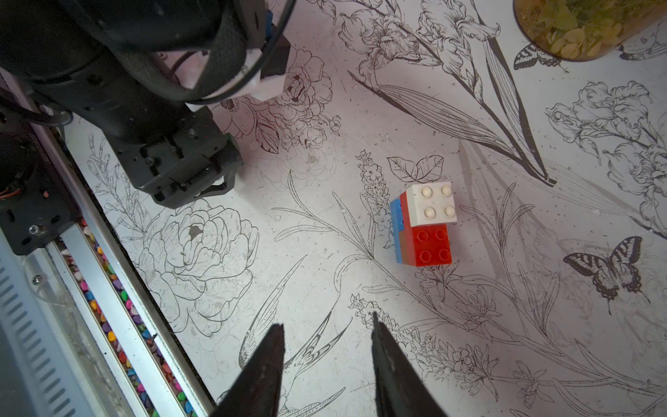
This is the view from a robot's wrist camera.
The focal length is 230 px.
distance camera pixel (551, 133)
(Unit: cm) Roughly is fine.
Roughly 28cm from the viewpoint.

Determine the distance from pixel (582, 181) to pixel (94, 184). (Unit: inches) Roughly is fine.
23in or so.

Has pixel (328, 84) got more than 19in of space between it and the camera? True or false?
False.

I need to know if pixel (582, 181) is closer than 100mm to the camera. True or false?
False.

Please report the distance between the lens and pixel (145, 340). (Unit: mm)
The depth is 250mm.

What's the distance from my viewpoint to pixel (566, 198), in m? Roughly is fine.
Maybe 0.27m.

